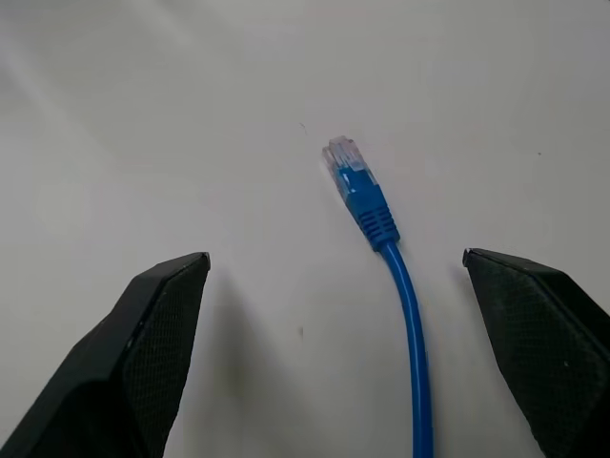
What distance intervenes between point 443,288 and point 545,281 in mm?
40

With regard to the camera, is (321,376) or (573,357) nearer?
(573,357)

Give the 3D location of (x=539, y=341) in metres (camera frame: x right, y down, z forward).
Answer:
(0.045, 0.021, 0.069)

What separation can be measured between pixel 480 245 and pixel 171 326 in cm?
9.2

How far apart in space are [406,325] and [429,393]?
17 mm

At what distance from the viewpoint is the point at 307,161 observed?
13.6 centimetres

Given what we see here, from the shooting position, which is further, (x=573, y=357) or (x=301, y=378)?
(x=301, y=378)

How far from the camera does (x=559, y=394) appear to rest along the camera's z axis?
64mm

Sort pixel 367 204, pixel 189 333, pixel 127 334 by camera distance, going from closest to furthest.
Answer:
1. pixel 127 334
2. pixel 189 333
3. pixel 367 204

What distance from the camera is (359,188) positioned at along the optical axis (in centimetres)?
11.8

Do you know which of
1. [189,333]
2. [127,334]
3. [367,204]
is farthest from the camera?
[367,204]

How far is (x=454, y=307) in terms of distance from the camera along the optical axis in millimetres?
106

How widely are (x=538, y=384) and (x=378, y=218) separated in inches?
2.30

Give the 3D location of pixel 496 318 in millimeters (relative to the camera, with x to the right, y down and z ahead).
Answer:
(45, 21, 86)

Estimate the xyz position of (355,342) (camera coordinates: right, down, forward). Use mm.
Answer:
(16, 32, 105)

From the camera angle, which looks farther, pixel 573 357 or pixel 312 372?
pixel 312 372

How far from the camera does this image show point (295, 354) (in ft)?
0.341

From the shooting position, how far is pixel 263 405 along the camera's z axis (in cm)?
9.8

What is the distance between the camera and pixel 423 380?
0.093 meters

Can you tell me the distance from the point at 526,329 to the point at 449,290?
0.036 meters

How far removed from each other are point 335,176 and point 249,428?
80 mm

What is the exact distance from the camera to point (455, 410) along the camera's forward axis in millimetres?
93

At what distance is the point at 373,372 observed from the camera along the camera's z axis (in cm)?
10.1
